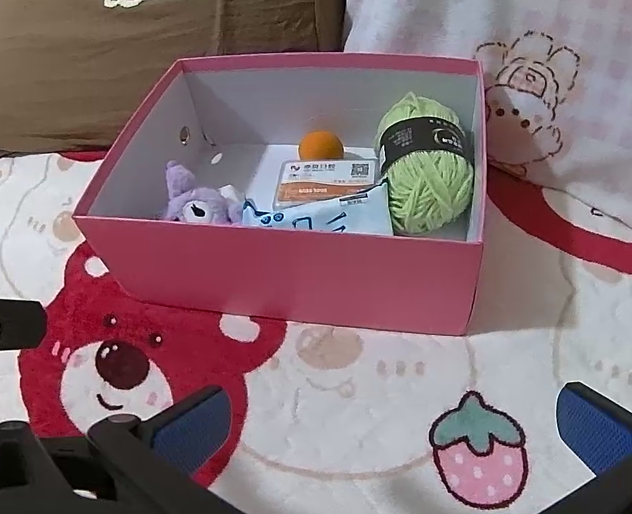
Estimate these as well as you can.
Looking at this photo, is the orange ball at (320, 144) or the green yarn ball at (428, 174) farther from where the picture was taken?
orange ball

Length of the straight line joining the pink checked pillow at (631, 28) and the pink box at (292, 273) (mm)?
327

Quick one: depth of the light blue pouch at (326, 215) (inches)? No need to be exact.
15

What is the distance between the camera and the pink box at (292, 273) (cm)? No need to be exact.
33

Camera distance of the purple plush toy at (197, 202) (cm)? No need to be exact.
40

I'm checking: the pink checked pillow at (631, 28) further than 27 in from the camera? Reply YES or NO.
NO

